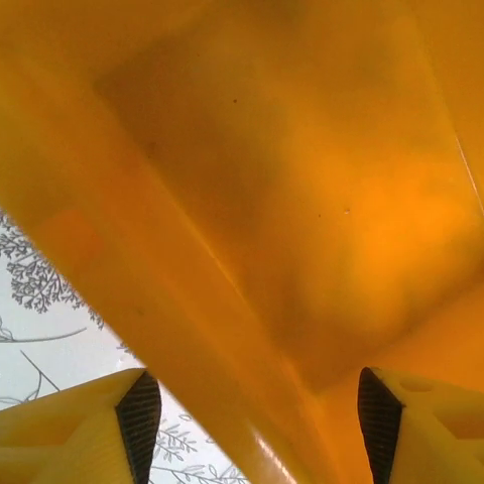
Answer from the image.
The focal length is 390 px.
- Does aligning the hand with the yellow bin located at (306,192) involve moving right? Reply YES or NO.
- YES
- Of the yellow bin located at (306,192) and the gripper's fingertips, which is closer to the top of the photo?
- the yellow bin located at (306,192)
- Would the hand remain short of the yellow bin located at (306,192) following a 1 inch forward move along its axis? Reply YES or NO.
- YES
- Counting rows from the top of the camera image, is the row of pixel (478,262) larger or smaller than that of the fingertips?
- smaller
